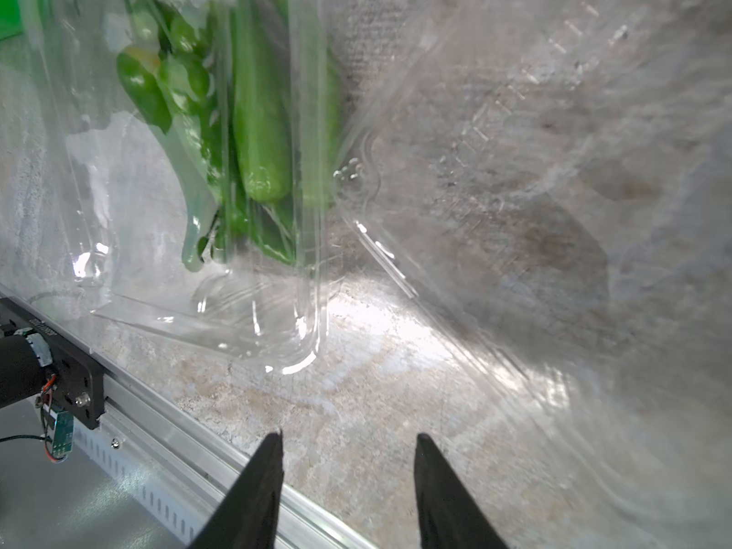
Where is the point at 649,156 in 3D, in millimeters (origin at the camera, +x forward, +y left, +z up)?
(111, -98, 38)

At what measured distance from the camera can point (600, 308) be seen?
12.4 centimetres

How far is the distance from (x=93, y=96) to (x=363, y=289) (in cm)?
24.8

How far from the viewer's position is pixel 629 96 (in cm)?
11.0

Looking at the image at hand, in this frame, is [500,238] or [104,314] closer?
[500,238]

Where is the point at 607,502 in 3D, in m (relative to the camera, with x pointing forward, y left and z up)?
(0.136, -0.103, -0.091)

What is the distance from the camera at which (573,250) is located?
0.124 metres

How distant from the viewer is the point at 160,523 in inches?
11.39

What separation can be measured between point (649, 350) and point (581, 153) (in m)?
0.074

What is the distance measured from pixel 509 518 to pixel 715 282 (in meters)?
0.127

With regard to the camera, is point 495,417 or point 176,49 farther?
point 495,417

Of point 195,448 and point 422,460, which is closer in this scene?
point 422,460

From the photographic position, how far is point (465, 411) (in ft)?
0.499

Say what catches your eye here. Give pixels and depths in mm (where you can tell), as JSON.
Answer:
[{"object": "clear plastic box", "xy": [266, 322]}, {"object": "black bracket", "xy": [56, 349], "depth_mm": 296}, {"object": "metal rail", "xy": [161, 418], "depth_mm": 259}, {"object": "blurred clear plastic sheet", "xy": [551, 189]}]

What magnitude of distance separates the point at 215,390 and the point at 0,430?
494mm

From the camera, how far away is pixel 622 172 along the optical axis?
0.115 meters

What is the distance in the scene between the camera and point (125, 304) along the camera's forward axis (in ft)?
0.819

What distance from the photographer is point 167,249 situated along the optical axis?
21.7 centimetres
